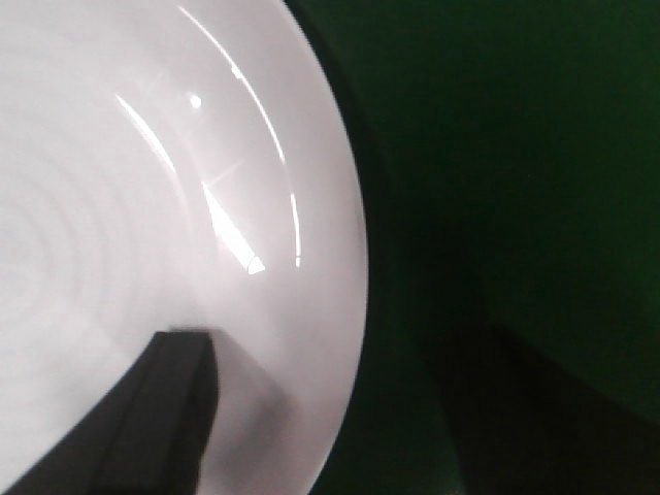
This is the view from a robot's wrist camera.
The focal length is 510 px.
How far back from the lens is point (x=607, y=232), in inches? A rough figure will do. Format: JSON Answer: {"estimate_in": 5}
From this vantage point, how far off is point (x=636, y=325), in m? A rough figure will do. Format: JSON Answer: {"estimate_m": 0.13}
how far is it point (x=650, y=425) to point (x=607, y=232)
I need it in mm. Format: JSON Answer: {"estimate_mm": 62}
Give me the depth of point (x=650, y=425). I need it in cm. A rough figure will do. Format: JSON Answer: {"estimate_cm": 7}
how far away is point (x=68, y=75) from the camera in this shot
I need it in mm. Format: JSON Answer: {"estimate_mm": 113}
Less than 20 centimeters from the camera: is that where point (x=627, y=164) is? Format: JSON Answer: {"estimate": true}
